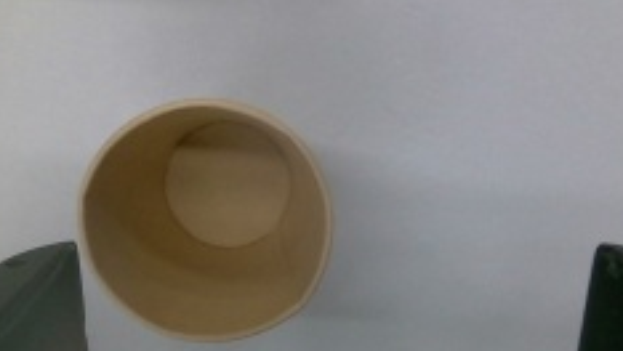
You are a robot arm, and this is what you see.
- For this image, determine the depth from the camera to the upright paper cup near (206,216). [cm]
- 24.2 cm
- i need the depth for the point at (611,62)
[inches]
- 9.6 in
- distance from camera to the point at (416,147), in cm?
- 24.5 cm
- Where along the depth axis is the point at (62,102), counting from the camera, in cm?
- 23.4 cm
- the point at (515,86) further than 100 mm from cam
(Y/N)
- Y
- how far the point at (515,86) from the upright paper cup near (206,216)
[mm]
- 137 mm
